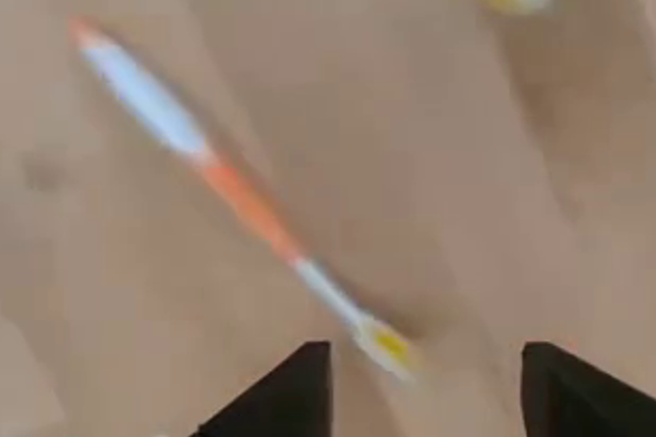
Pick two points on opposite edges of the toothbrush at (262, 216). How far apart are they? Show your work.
Real span ≈ 18.2 cm
Edges: (73, 25), (412, 368)
Span in the image = √((412 − 73)² + (368 − 25)²) = 482 px
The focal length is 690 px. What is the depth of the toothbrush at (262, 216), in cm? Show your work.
Depth = focal length × real span ÷ span in the image = 690 × 18.2 ÷ 482 = 26.1 cm
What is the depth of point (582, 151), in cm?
24.1
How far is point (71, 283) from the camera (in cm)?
28.5
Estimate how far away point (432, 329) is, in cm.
27.3
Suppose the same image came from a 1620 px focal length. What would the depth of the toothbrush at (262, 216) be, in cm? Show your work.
Depth = focal length × real span ÷ span in the image = 1620 × 18.2 ÷ 482 = 61.2 cm
